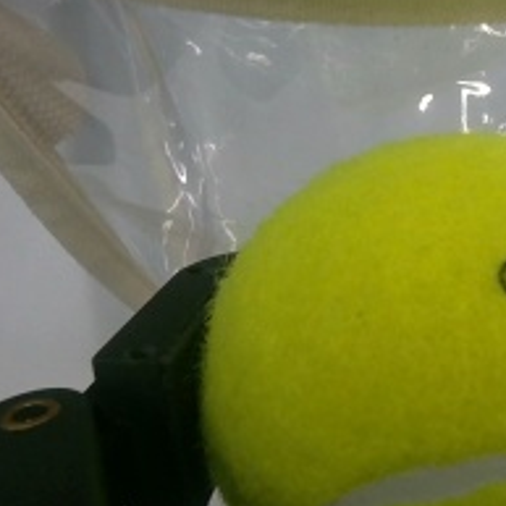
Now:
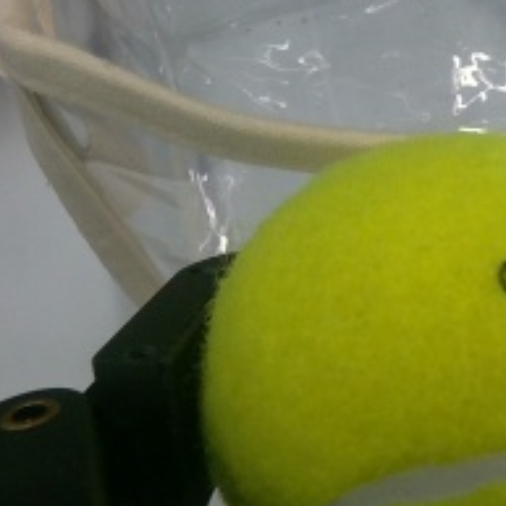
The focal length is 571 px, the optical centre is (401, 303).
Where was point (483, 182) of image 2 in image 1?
moved
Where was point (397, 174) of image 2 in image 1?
moved
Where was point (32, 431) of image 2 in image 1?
on the gripper
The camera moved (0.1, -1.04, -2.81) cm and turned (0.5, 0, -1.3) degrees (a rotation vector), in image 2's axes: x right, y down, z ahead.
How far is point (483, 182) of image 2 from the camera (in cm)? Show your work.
Match in image 1: it moved, so can't triangulate
Depth by eye ≈ 6.8 cm
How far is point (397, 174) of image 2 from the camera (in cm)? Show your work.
Match in image 1: it moved, so can't triangulate
Depth by eye ≈ 7.0 cm
